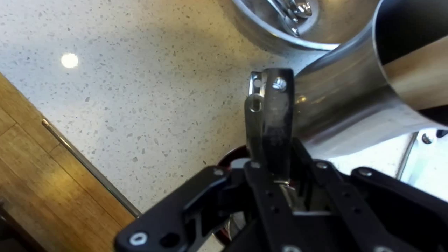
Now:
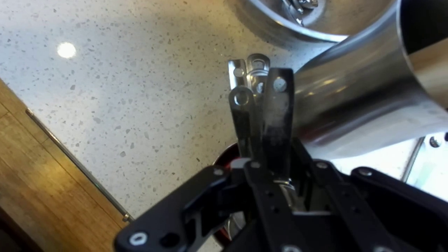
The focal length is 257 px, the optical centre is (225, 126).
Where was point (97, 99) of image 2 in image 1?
[110, 110]
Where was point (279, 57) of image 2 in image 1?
[277, 64]
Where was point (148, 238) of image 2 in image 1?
on the gripper
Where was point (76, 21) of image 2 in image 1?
[88, 38]
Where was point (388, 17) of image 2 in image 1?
[366, 31]
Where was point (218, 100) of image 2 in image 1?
[221, 106]
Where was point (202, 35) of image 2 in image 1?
[205, 46]
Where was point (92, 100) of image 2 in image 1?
[105, 110]
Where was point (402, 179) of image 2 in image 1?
[397, 175]
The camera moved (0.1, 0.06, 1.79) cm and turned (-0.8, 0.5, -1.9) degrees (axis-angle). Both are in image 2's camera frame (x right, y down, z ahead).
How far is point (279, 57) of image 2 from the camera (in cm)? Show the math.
Match in image 1: (277, 64)
Lens distortion: small
With the camera's turn undone = (277, 64) rotated by (0.8, -0.5, 1.9) degrees = (277, 62)
Shift in y = 62 - 57 = 5 px, too small to triangulate
Depth ~ 26.7 cm
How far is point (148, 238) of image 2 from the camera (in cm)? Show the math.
Match in image 1: it moves with the camera, so can't triangulate
Depth ~ 8.1 cm
